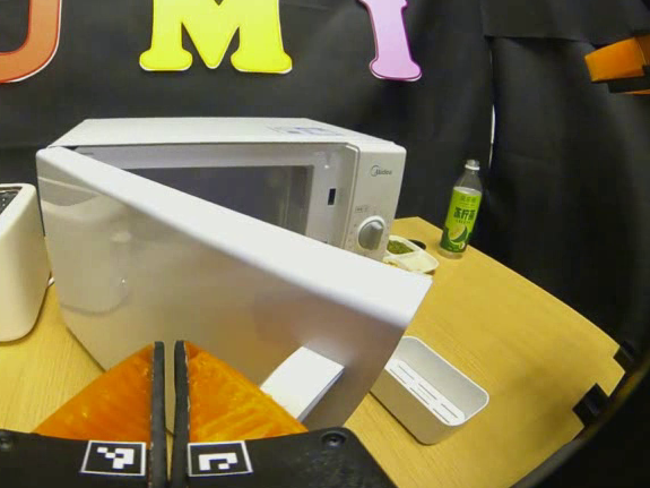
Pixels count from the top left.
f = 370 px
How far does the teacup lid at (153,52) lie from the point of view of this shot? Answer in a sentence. The camera can't see the teacup lid from here.
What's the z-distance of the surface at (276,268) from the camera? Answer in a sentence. The depth of the surface at (276,268) is 136 millimetres.
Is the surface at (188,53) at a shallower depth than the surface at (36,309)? no
